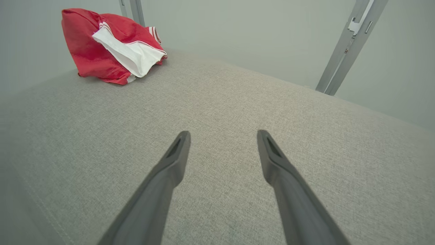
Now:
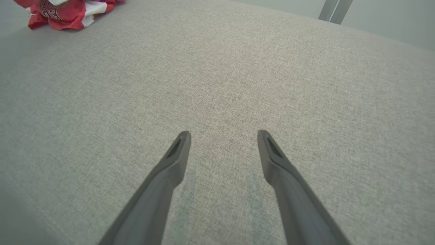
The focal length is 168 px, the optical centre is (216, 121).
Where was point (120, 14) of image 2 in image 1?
[157, 74]
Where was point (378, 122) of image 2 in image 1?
[368, 196]
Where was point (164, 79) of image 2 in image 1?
[195, 140]
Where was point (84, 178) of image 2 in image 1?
hidden
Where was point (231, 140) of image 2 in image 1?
[250, 203]
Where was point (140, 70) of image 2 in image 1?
[175, 130]
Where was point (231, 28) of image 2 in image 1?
[248, 98]
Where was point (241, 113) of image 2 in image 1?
[258, 179]
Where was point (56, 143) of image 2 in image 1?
[101, 188]
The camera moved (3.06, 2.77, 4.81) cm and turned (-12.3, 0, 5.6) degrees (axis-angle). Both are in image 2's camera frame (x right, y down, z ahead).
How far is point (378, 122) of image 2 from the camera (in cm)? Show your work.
Same point in image 1: (368, 196)
Lens distortion: too large to triangulate
Depth by eye ≈ 15.7 cm
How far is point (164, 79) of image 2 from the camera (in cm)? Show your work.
Same point in image 1: (195, 140)
Lens distortion: small
Corrected for the turn = (195, 140) rotated by (12.3, 0, -5.6) degrees = (195, 106)
Parallax in x = 195 − 164 = 31 px
Pixels from centre = 195 − 216 = -21 px
Depth = (focal length × move right − pixels from centre × move ahead) / parallax = (168 × 3.06 − (-21) × 4.81) / 31 = (514.08 − (-101.01)) / 31 = 615.09 / 31 = 19.8 cm
